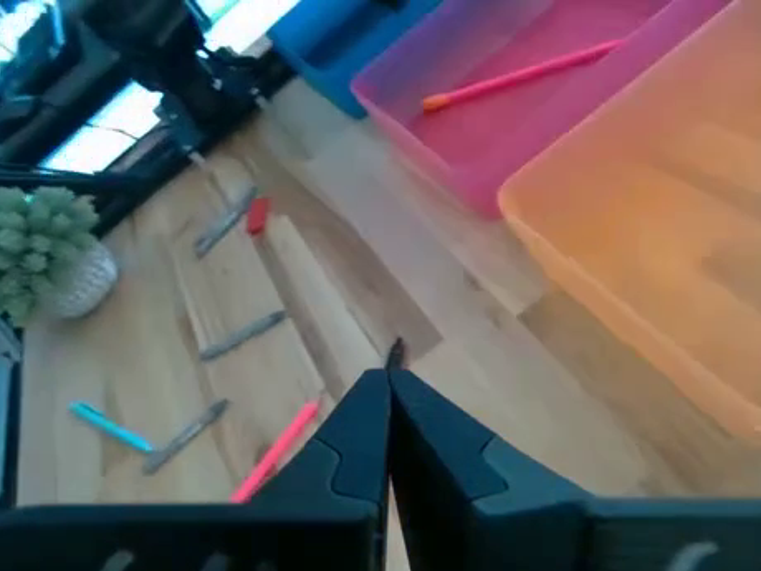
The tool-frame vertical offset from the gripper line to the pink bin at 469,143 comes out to 2.0 centimetres up.
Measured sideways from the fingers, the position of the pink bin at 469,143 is 9.7 centimetres right.
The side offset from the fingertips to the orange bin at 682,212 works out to 19.8 centimetres right.
